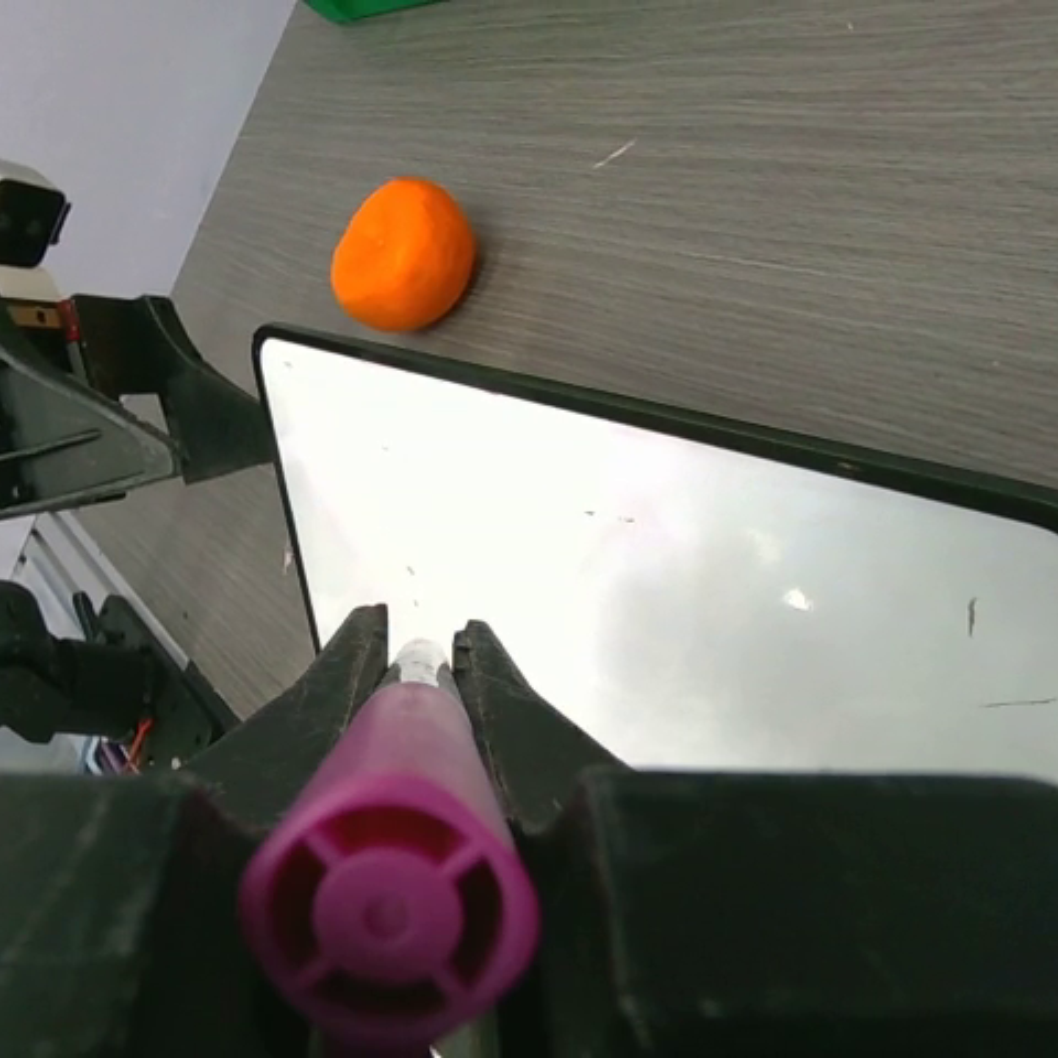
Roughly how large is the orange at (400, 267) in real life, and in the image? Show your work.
Actual span ≈ 8.0 cm
Opposite edges: (371, 327), (441, 187)
Span in pixels = √((441 − 371)² + (327 − 187)²) = 157 px
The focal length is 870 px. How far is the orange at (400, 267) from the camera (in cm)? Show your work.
Distance from the camera = focal length × actual span ÷ span in pixels = 870 × 8.0 ÷ 157 = 44.3 cm
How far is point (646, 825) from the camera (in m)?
0.033
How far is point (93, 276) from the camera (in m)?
0.747
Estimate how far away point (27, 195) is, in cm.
38.4
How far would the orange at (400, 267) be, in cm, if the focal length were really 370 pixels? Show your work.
Distance from the camera = focal length × actual span ÷ span in pixels = 370 × 8.0 ÷ 157 = 18.9 cm
